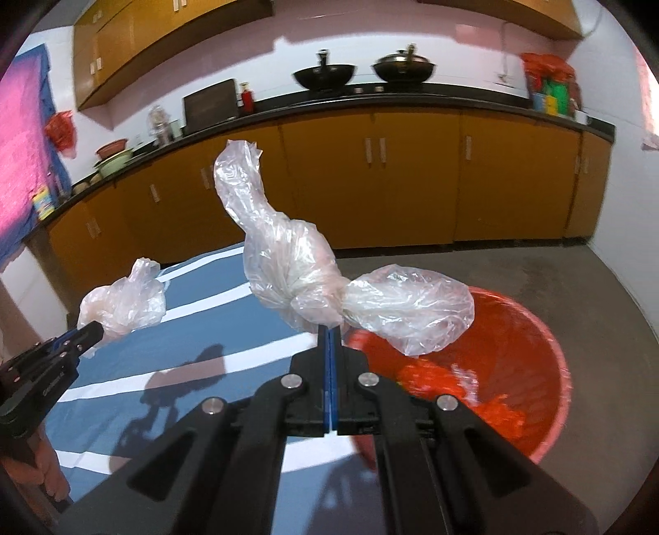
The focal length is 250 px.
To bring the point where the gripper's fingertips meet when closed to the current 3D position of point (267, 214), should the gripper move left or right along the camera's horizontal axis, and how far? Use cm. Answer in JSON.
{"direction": "left", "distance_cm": 3.4}

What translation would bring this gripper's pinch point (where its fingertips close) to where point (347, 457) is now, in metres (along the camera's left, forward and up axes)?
(-0.016, 0.047, -0.129)

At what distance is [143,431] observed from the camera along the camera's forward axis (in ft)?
0.639

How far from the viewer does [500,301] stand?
297 mm

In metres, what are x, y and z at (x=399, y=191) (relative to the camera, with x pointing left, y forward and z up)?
(-0.312, 1.041, 0.339)

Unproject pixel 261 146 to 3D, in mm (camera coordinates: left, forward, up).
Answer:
(287, 968, 524)

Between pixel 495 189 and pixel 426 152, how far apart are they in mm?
396

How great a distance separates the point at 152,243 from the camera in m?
1.330

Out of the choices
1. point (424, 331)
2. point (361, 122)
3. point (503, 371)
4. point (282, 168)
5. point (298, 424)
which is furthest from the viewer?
point (282, 168)

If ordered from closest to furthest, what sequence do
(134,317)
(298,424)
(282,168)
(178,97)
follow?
(298,424)
(134,317)
(282,168)
(178,97)

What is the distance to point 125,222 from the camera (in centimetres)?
121.7

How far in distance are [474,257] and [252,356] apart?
1201mm

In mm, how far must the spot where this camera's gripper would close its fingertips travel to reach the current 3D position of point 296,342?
179

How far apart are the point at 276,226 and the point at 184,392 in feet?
0.841

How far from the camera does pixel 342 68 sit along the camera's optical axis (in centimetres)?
86.8

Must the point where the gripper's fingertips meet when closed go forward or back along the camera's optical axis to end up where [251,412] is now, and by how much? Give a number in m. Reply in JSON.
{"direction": "back", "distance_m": 0.068}

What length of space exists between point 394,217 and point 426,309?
1.072 metres

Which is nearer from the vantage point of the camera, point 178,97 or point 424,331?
point 424,331

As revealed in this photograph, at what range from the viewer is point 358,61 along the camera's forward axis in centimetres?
109.4

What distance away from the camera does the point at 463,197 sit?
3.329 feet

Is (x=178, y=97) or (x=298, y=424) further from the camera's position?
(x=178, y=97)

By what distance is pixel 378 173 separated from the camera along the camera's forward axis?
3.293ft

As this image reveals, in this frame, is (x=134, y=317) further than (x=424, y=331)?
Yes

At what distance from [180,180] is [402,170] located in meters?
1.074

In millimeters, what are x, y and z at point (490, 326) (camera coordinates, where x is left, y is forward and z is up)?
(-242, 315, -86)

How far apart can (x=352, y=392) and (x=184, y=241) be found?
1500 mm

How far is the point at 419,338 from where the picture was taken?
11.2 cm
